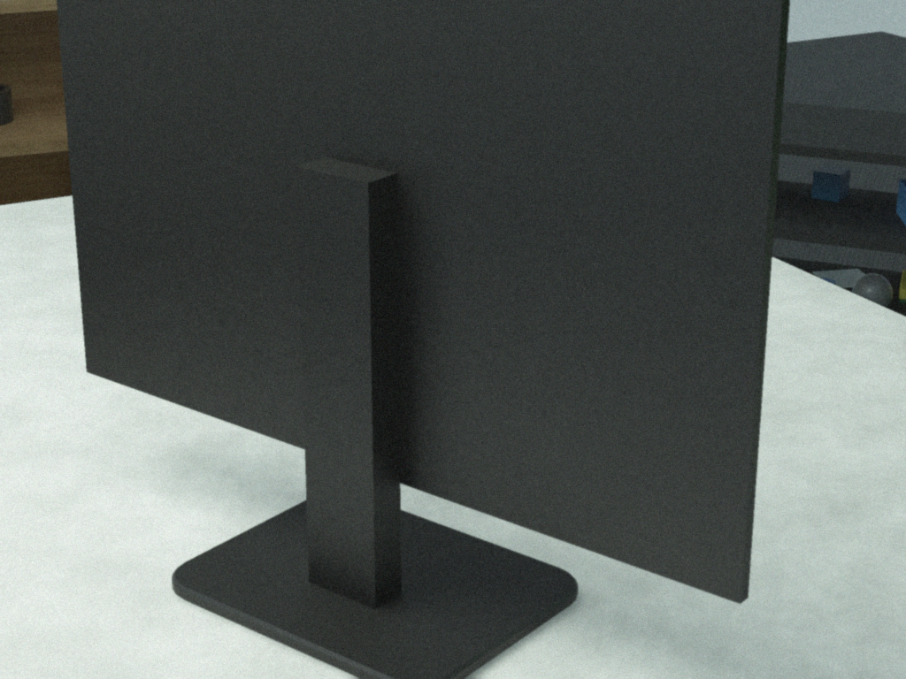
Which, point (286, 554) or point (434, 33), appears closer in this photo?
point (434, 33)

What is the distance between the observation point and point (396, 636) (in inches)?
40.96

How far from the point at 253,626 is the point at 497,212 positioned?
302mm

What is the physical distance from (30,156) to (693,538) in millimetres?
2073

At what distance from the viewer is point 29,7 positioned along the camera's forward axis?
245.2 centimetres

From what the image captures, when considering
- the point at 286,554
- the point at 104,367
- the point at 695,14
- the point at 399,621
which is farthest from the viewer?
the point at 104,367

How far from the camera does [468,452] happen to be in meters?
1.02

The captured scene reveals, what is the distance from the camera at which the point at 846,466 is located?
128.4 cm

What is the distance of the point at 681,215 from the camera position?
2.889 ft

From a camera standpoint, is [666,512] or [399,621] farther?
[399,621]

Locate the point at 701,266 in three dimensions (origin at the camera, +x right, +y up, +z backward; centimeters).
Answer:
(12.5, 3.7, -88.2)

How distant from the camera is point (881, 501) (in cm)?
123.0

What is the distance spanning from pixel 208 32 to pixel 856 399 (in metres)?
0.63

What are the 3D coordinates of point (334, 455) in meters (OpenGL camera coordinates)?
(-0.071, -0.070, -1.053)

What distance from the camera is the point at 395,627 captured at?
3.445ft

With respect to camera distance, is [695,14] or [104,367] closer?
[695,14]

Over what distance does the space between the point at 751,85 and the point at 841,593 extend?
1.333ft

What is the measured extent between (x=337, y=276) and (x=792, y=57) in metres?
6.28

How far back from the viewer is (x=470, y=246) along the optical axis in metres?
0.97

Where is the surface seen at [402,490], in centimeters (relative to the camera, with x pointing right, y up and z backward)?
(-3.6, -10.7, -124.6)

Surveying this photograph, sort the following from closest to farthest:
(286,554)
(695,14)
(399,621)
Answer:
(695,14) → (399,621) → (286,554)

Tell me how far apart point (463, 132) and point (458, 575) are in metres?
0.30

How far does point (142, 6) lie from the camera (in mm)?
1086
